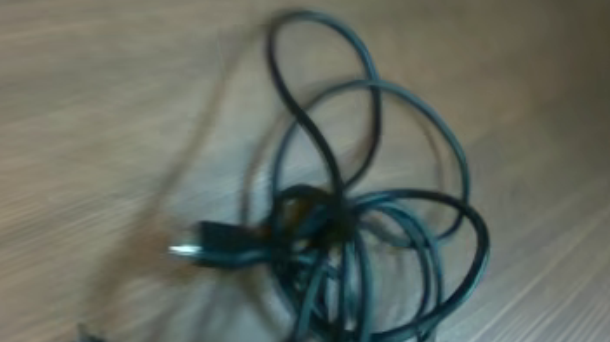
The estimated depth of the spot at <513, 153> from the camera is 470 mm.
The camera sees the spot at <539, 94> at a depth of 518 mm.
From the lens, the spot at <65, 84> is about 252 mm away.
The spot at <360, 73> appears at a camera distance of 376 mm.
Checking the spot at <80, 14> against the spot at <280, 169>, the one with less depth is the spot at <80, 14>.
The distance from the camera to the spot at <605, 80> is 609 mm.
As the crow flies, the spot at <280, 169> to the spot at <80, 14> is 131 mm.
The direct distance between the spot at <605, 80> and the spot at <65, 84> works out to 559 mm.
